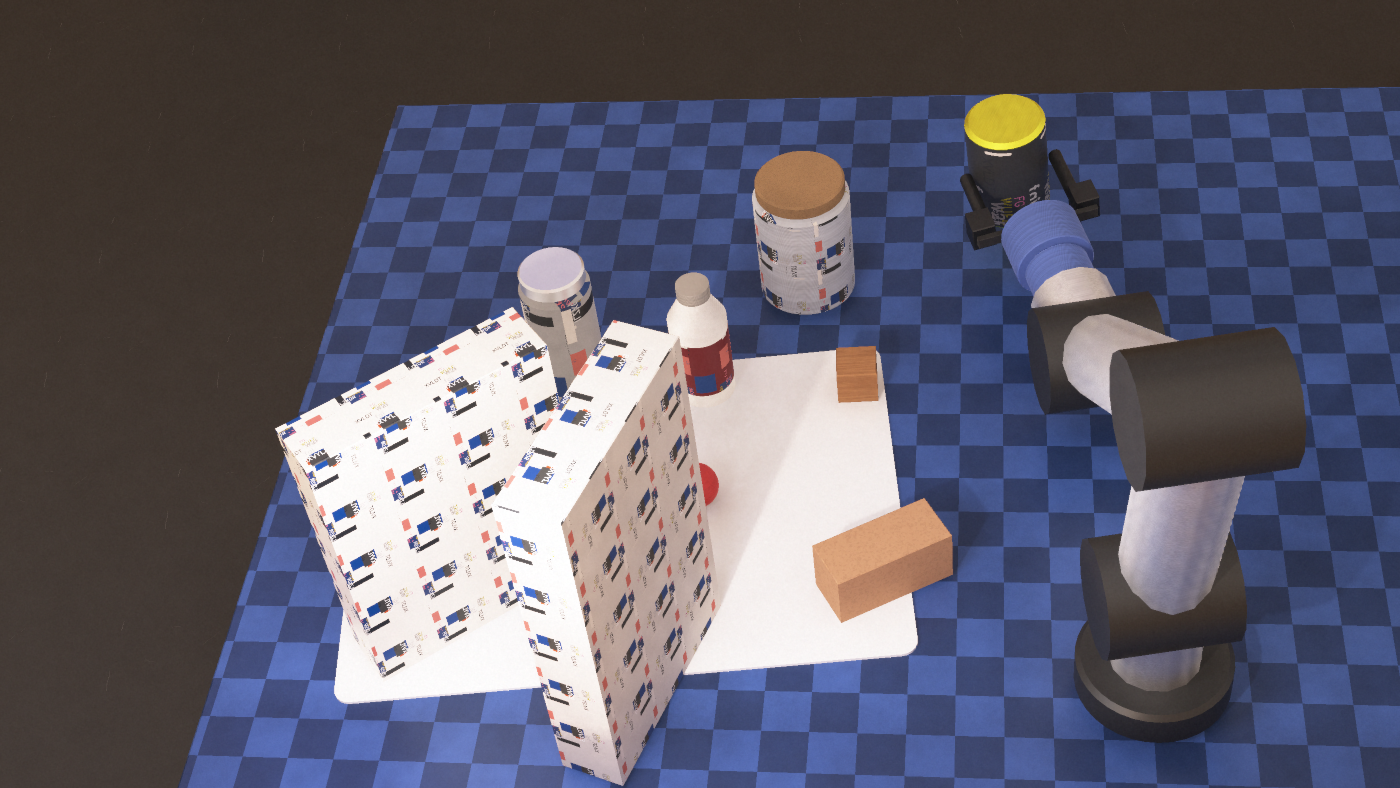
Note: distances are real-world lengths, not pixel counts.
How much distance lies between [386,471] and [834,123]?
77.4 centimetres

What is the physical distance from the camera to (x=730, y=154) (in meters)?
2.069

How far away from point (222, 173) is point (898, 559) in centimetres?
228.8

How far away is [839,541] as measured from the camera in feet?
5.346

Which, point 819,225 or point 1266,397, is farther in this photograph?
point 819,225

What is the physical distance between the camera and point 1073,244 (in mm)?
1765

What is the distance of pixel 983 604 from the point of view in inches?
64.53

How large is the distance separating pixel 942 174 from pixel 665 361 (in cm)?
67.8

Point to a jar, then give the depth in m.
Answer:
(804, 232), 1.811 m

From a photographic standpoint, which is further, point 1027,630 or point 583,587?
point 1027,630

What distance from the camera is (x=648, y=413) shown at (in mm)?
1416

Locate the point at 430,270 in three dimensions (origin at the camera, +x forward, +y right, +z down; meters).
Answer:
(1.993, -0.268, -0.123)

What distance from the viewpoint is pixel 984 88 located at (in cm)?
353.7

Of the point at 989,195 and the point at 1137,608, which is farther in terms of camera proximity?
the point at 989,195

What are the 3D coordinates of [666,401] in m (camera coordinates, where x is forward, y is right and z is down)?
(1.442, -0.024, 0.005)

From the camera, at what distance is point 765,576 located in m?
1.679

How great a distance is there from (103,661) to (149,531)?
23.9 centimetres

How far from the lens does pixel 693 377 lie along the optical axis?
1.794 metres

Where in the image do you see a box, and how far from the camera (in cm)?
(883,560), 161.1 cm
